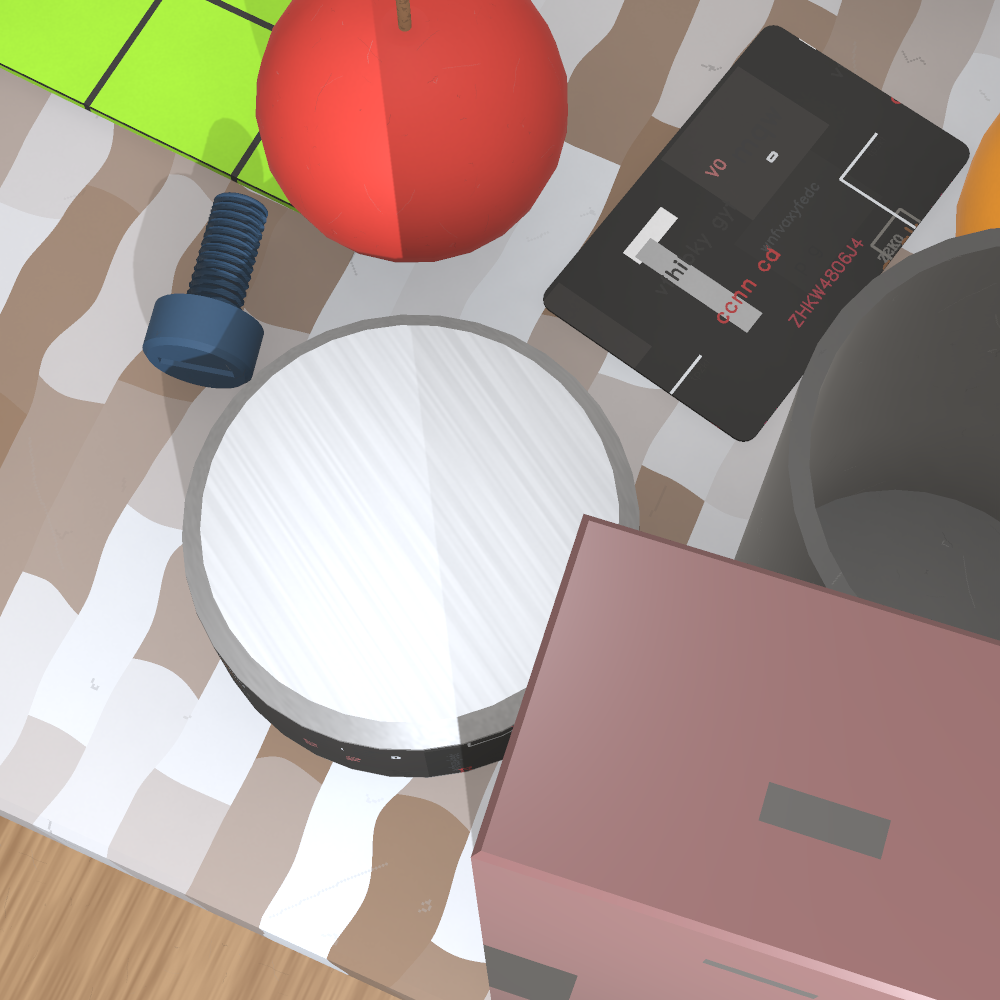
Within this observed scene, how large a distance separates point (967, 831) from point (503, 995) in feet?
0.547

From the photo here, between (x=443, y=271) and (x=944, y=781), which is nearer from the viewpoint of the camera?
(x=944, y=781)

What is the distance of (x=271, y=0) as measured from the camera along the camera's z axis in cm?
42.3

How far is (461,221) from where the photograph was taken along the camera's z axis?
36.6 centimetres

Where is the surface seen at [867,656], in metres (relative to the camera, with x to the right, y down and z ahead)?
(0.037, 0.016, 0.189)

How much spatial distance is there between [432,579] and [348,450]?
0.097 ft

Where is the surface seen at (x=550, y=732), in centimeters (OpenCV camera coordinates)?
(0.5, 2.3, 18.7)

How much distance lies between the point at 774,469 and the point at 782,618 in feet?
0.321

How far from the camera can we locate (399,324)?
1.188 ft

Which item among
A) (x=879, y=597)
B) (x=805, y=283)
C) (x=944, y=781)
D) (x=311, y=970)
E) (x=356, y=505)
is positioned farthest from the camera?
(x=311, y=970)

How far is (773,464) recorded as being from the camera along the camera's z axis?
291mm

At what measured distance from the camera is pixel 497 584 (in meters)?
0.345

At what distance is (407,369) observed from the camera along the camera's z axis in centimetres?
35.9

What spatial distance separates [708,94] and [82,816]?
202mm

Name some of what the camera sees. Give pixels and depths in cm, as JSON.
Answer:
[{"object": "can", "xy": [396, 535], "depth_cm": 34.8}]

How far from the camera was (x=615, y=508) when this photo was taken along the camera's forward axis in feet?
1.147

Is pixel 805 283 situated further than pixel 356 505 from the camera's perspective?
Yes

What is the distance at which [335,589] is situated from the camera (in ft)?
1.131
